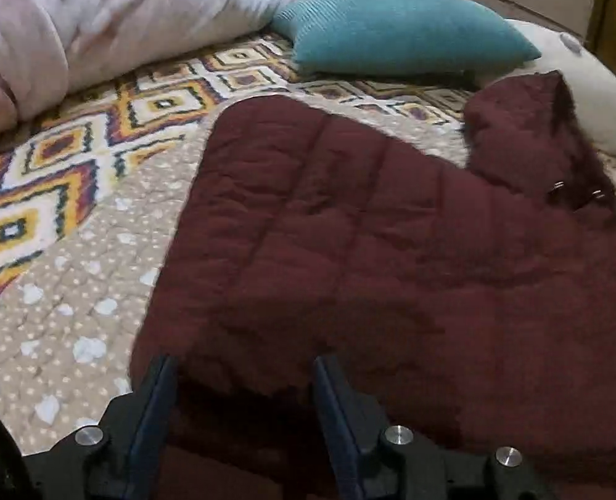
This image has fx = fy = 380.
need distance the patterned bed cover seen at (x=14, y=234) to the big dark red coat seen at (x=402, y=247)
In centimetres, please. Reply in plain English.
The vector from the patterned bed cover seen at (x=14, y=234) to the big dark red coat seen at (x=402, y=247) has a length of 26.1cm.

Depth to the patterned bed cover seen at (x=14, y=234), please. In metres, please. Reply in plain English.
Along the camera's viewing axis, the patterned bed cover seen at (x=14, y=234) is 0.217m out.

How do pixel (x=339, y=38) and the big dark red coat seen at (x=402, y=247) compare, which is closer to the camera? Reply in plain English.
Comparing how far pixel (x=339, y=38) and the big dark red coat seen at (x=402, y=247) are from the camera, the nearer is the big dark red coat seen at (x=402, y=247).

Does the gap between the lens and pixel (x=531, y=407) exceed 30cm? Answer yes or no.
no

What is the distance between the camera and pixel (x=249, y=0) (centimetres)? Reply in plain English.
The range from the camera to pixel (x=249, y=0) is 61.3cm.

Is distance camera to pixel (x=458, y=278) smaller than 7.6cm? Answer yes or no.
no

